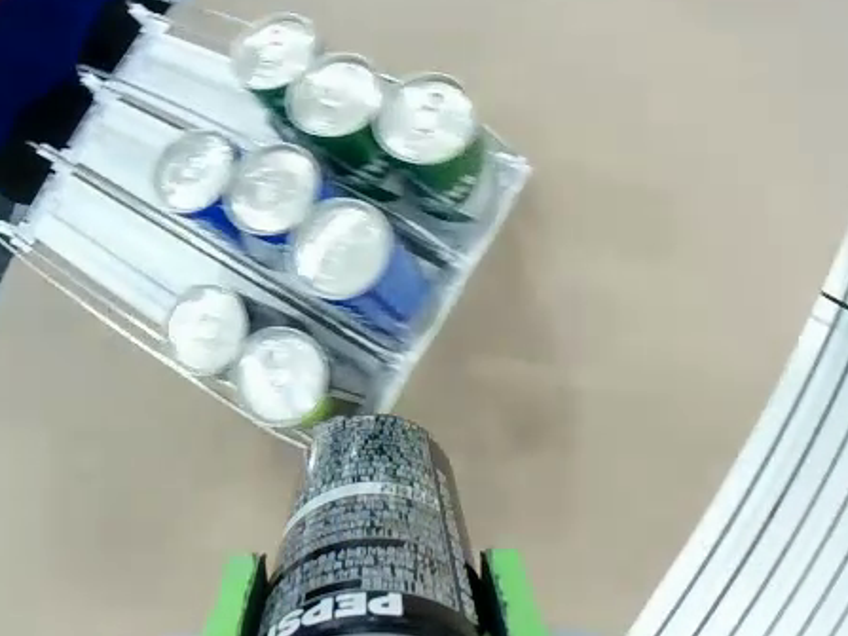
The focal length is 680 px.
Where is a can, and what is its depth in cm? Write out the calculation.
Position in the image: (350, 261)
Edges: (340, 304), (386, 221)
Span in the image = √((386 - 340)² + (304 - 221)²) = 95 px
Actual span ≈ 4.6 cm
Distance from the camera = focal length · actual span / span in the image = 680 · 4.6 / 95 = 32.9 cm
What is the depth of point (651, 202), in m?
0.432
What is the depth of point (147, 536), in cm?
50.0
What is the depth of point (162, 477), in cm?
50.2
